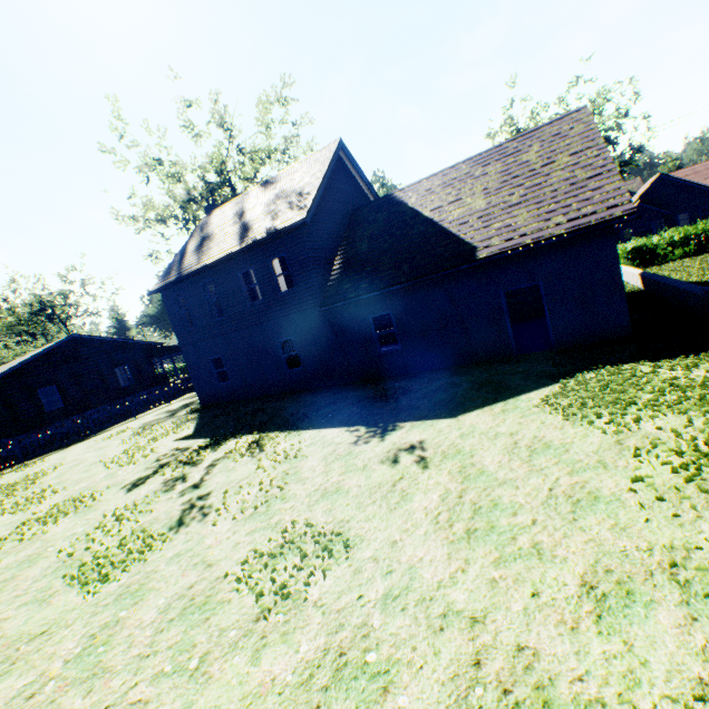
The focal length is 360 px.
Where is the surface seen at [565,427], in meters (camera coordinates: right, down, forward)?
(3.82, 1.32, 6.47)

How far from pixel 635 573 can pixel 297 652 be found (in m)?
3.40

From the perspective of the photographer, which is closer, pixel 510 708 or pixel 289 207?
pixel 510 708

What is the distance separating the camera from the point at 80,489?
1121 centimetres

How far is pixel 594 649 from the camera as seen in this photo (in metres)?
2.89

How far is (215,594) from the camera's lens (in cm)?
478

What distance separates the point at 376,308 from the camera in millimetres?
13963

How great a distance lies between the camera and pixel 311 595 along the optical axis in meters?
4.28

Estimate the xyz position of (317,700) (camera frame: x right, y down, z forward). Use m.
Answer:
(-0.33, 3.01, 3.11)

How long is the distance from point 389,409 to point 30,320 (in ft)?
247

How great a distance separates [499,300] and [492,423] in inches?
225

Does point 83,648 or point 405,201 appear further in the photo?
point 405,201

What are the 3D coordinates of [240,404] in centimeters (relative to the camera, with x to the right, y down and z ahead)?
(-571, 246, 1776)

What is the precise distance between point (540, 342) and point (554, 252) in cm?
340

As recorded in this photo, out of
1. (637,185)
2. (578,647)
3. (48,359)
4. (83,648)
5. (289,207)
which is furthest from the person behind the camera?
(637,185)

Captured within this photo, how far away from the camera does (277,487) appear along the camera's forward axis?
7.36 m

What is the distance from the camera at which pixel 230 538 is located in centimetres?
601

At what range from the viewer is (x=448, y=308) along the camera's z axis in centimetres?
1266

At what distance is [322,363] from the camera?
625 inches

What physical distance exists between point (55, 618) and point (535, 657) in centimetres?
651

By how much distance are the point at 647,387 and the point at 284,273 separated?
12.9m

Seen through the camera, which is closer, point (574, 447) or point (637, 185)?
point (574, 447)

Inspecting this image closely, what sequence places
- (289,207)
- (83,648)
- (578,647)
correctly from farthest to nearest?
(289,207)
(83,648)
(578,647)
